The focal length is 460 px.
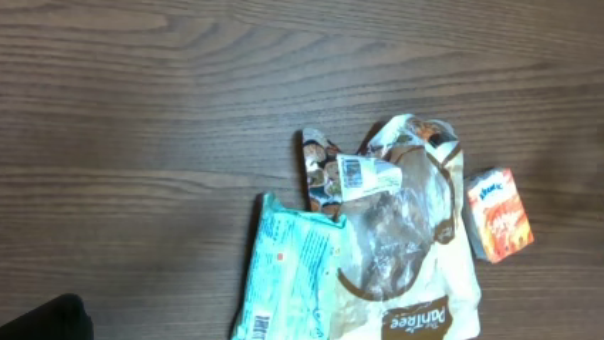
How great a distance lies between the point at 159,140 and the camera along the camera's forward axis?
1.200 ft

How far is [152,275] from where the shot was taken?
36.6cm

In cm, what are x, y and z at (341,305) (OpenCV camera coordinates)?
(3.3, 11.0, 37.6)

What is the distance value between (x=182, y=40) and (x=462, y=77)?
25.3 centimetres

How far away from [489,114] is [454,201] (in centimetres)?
9.9

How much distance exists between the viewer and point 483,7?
0.431 meters

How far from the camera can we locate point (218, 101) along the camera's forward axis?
1.231 feet

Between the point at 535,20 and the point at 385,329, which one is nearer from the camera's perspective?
the point at 385,329

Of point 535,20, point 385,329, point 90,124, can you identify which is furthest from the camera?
point 535,20

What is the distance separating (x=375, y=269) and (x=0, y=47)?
33.0cm

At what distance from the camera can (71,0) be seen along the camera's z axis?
0.351 metres

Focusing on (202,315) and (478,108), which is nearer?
(202,315)

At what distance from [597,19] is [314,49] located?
312mm

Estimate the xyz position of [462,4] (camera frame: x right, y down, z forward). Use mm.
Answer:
(152, -156, 426)

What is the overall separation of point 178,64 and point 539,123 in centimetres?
34.4

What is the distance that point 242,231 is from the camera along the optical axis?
381mm

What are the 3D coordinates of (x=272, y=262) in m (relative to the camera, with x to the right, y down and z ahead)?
(-0.023, 0.071, 0.360)

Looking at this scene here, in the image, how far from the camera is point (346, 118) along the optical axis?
400mm

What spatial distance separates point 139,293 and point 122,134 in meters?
0.123

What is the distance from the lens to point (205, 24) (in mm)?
372

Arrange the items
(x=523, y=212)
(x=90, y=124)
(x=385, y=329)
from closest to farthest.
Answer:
(x=90, y=124)
(x=385, y=329)
(x=523, y=212)

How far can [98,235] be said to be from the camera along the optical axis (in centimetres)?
35.7
